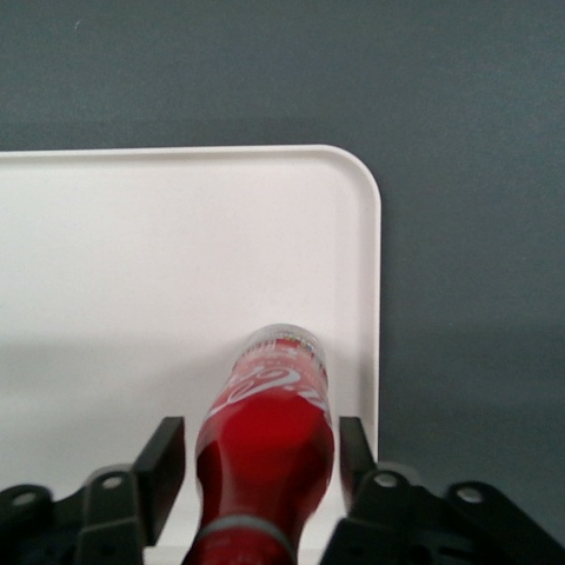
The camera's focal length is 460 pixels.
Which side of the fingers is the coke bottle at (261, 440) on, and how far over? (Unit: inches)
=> right: 0.1
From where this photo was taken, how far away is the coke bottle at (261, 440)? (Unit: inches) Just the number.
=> 5.8
